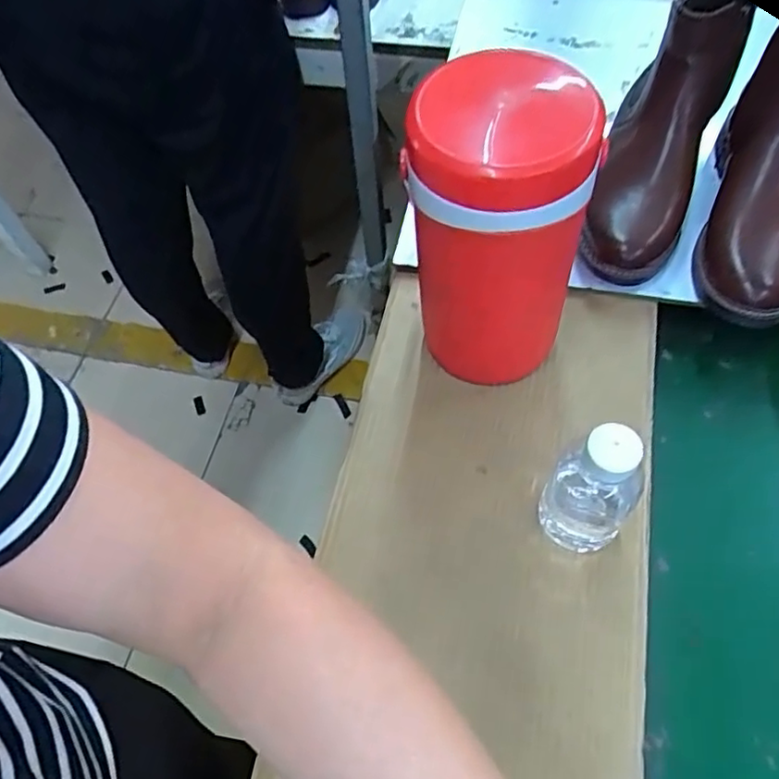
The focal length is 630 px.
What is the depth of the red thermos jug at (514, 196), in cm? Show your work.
Endpoints: (529, 49), (447, 372)
Real size ~ 25.3 cm
Size in the image = sqrt((529 - 447)**2 + (372 - 49)**2) = 333 px
Depth = focal length * real size / size in the image = 630 * 25.3 / 333 = 47.9 cm
